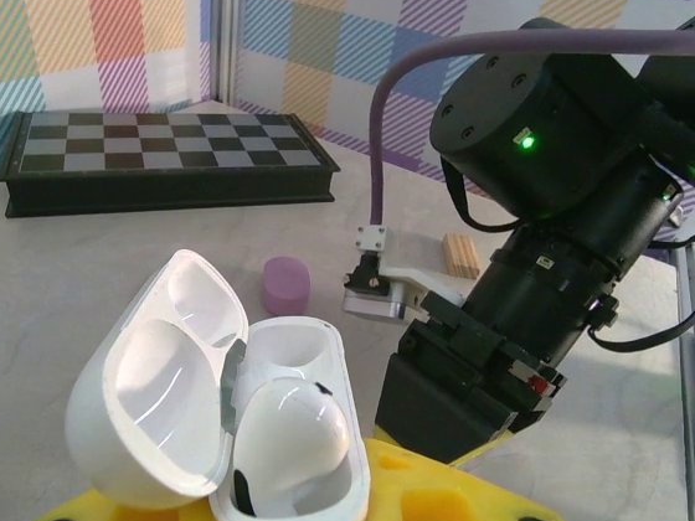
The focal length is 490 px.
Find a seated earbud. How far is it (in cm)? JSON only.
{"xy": [293, 437], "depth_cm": 5.9}
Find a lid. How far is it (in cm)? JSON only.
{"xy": [153, 448], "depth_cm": 5.3}
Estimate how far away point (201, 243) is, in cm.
48.9
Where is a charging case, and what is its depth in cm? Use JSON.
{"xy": [164, 390], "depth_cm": 6.4}
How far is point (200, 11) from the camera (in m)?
0.78
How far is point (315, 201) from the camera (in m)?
0.58
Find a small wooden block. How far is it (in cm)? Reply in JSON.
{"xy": [462, 257], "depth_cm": 49.9}
